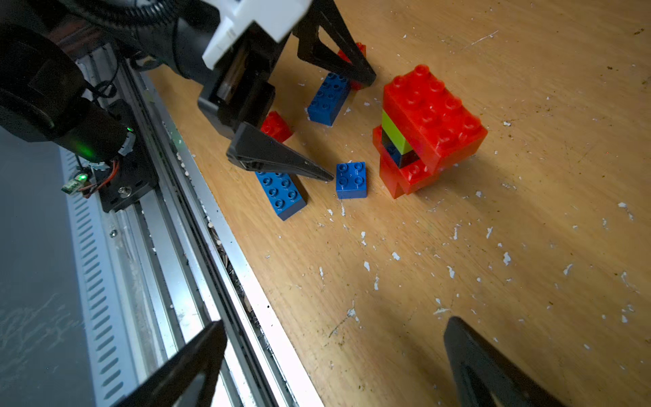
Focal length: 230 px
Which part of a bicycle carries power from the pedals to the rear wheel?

The chain

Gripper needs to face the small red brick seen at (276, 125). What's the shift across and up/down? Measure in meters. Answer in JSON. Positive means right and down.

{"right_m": -0.069, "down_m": -0.040}

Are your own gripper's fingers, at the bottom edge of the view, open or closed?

They are open

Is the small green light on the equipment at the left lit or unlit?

It is lit

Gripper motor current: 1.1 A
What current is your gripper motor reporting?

1.1 A

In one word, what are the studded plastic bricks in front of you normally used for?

Building

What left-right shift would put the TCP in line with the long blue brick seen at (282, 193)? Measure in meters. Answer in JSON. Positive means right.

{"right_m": -0.053}

